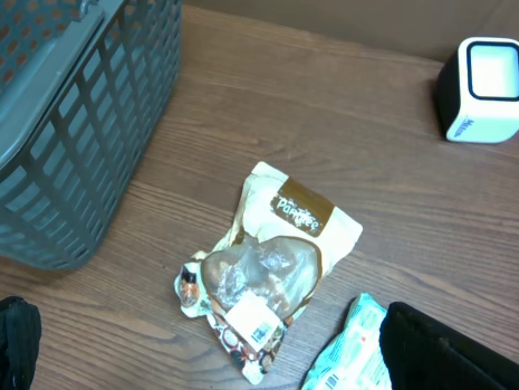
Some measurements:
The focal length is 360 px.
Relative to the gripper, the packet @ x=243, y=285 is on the right.
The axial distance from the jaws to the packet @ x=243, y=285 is 23 cm.
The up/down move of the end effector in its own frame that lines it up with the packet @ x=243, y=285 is 19 cm down.
